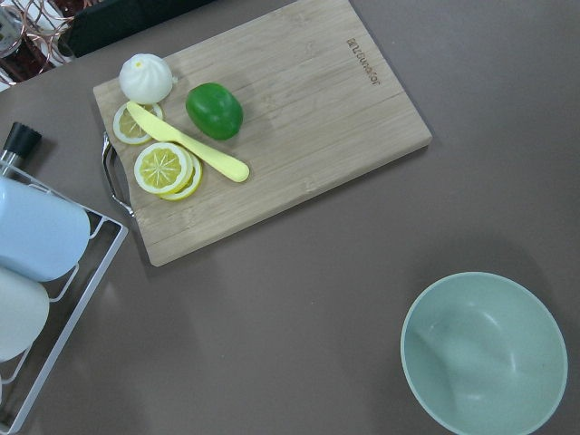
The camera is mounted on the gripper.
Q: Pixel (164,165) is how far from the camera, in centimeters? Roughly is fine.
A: 45
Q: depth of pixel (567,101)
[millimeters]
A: 473
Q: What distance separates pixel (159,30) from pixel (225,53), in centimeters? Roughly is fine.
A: 11
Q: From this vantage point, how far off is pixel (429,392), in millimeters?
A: 375
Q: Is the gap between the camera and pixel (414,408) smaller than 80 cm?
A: Yes
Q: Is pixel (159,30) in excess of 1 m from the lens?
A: No
